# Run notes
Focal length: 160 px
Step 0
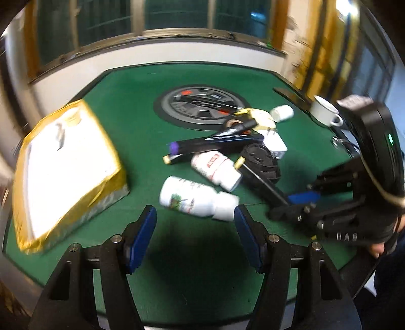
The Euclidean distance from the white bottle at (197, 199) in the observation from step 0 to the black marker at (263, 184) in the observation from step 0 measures 3.1 in.
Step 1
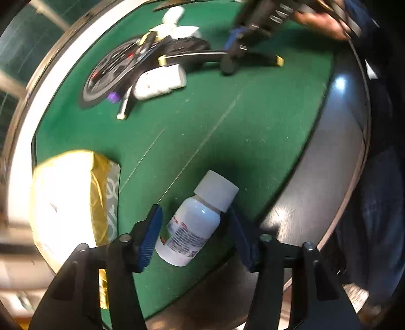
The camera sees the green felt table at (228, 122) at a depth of 5.9 in.
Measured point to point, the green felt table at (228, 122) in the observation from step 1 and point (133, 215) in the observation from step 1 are 5.6 in apart.
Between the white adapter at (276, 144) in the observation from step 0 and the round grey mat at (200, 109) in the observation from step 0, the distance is 6.8 in.
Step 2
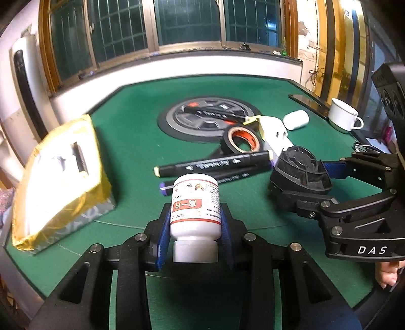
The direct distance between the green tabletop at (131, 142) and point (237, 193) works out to 7.9 in.
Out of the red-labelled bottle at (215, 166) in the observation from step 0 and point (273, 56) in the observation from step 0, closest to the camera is the red-labelled bottle at (215, 166) in the observation from step 0.
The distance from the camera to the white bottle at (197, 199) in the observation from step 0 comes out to 6.0 in.
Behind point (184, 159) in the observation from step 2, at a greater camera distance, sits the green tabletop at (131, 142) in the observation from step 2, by 1.7 in.
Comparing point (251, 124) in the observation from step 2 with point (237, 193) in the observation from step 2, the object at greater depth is point (251, 124) in the observation from step 2.
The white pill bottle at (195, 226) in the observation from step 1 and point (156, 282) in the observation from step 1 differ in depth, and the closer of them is the white pill bottle at (195, 226) in the observation from step 1.
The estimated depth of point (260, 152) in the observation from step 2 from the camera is 6.9 in.
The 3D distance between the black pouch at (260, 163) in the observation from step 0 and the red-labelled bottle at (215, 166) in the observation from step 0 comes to 2.4 in.
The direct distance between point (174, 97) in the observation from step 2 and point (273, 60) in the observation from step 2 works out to 44.9 in.
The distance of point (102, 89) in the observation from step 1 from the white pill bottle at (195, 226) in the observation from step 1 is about 11.8 in.
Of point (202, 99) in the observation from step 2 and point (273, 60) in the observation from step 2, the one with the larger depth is point (273, 60) in the observation from step 2.
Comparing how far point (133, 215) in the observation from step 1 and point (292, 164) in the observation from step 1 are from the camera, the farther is point (133, 215) in the observation from step 1.
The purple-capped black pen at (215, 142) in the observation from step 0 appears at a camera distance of 7.6 in.
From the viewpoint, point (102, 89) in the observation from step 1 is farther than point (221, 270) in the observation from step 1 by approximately 4.8 in.
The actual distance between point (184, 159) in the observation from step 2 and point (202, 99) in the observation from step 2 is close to 9.1 in.
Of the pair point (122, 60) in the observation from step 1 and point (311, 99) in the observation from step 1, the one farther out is point (122, 60) in the observation from step 1.
